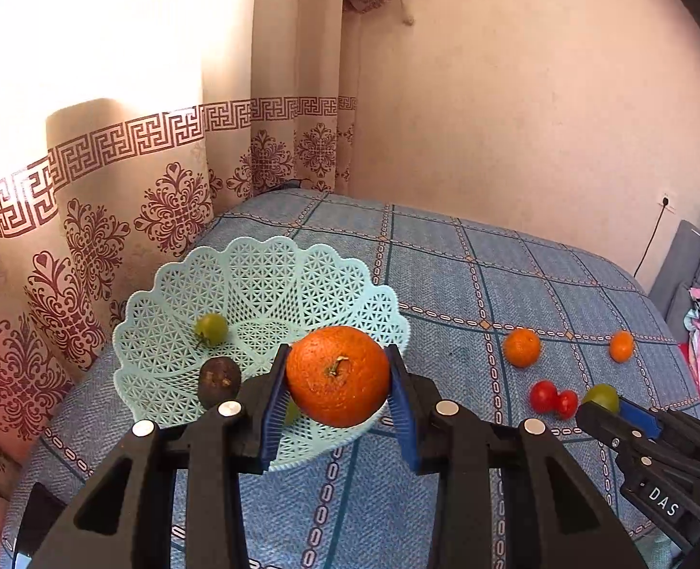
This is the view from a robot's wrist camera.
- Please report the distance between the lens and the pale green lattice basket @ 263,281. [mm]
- Depth: 280 millimeters.
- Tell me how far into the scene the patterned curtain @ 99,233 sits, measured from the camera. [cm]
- About 28 centimeters from the camera.
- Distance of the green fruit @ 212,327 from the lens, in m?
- Depth: 0.22 meters.
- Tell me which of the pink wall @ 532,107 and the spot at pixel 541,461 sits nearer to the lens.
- Pretty sure it's the spot at pixel 541,461.
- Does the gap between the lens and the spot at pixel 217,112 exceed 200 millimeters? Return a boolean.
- True
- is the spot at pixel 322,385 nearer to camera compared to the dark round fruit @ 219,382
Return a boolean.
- True
